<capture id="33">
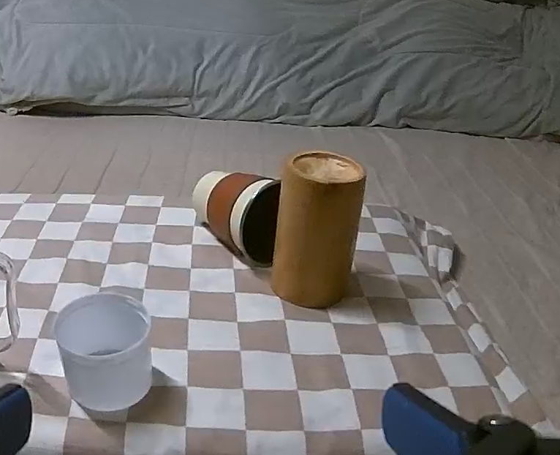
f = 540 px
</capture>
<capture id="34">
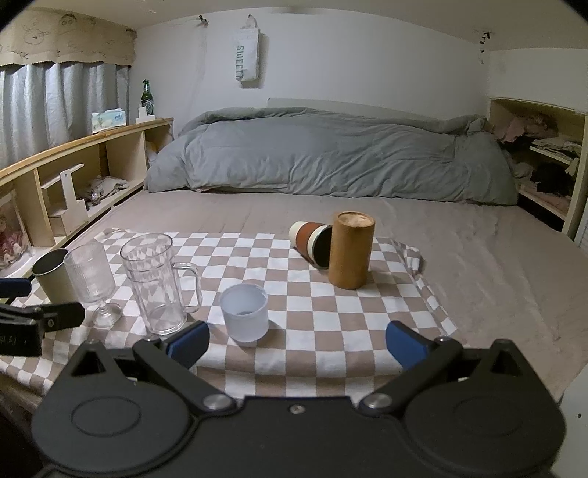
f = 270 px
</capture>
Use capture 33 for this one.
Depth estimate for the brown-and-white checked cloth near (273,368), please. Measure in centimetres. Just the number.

39.7

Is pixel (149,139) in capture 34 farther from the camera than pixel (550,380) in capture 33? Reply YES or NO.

YES.

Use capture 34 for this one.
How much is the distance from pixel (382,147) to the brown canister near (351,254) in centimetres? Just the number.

97.7

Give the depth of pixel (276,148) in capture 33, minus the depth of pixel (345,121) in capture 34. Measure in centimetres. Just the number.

-25.0

